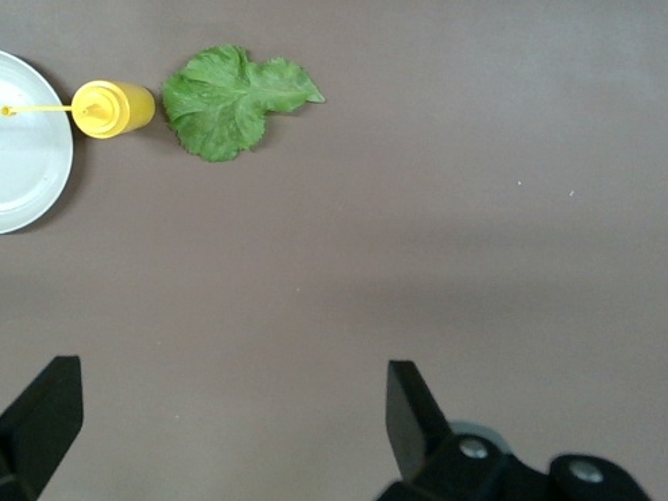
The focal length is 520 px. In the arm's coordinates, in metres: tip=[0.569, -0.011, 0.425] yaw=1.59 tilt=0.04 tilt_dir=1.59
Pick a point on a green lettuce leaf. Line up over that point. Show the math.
Green lettuce leaf: pixel (234, 101)
Where the gripper would land: (246, 191)
Gap right in the image: about -0.011 m
Gap up in the image: about 0.099 m
Image right, in the arm's axes = (cos(yaw), sin(yaw)) = (cos(1.59), sin(1.59)) = (-0.019, 1.000)
Image up, in the arm's axes = (-sin(yaw), cos(yaw)) = (-1.000, -0.019)
Move = gap right * image right + gap up * image up = -0.011 * (-0.019, 1.000) + 0.099 * (-1.000, -0.019) = (-0.099, -0.013) m
Target = tip + move = (0.569, -0.011) + (-0.099, -0.013) = (0.470, -0.024) m
Distance to move = sqrt((-0.099)^2 + (-0.013)^2) = 0.100 m
Lined up before the move (within 0.02 m)? 0.100 >= 0.02, so no
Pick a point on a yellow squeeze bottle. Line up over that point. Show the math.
Yellow squeeze bottle: pixel (116, 110)
Where the gripper would land: (246, 191)
Gap right in the image: about -0.102 m
Gap up in the image: about 0.089 m
Image right, in the arm's axes = (cos(yaw), sin(yaw)) = (cos(1.59), sin(1.59)) = (-0.019, 1.000)
Image up, in the arm's axes = (-sin(yaw), cos(yaw)) = (-1.000, -0.019)
Move = gap right * image right + gap up * image up = -0.102 * (-0.019, 1.000) + 0.089 * (-1.000, -0.019) = (-0.087, -0.104) m
Target = tip + move = (0.569, -0.011) + (-0.087, -0.104) = (0.482, -0.115) m
Distance to move = sqrt((-0.087)^2 + (-0.104)^2) = 0.136 m
Lined up before the move (within 0.02 m)? 0.136 >= 0.02, so no
